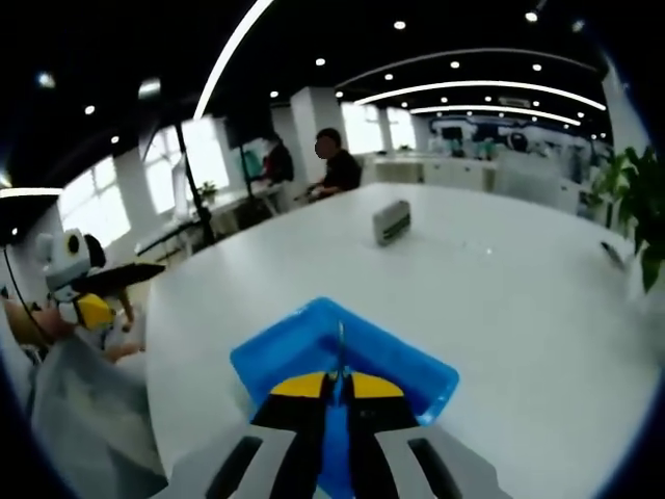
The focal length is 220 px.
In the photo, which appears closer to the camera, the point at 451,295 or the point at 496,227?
the point at 451,295

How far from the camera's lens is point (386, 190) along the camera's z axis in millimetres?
951

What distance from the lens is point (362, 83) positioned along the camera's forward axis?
3.442 meters

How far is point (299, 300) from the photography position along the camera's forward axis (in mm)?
335

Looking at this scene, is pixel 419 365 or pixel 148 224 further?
pixel 148 224

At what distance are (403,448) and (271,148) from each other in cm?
265.0

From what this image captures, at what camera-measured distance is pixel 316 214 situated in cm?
75.7

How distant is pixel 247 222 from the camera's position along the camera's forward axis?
250.1 centimetres

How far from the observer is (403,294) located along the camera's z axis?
304 mm

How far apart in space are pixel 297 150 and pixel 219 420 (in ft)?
15.770

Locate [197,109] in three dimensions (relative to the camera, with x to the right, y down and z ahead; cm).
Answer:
(-224.3, -254.9, 237.2)

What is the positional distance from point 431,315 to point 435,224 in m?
0.333

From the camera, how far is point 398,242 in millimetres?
454

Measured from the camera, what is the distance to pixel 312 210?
2.709ft

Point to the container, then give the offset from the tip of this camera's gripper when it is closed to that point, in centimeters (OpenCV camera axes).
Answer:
(302,348), offset (-4.1, 3.3, 11.2)

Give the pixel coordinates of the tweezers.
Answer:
[340, 353]

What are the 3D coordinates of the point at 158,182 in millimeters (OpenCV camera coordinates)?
(-3076, -1451, 2695)

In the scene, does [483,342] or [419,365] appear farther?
[483,342]

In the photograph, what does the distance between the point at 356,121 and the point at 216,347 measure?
561.2 cm
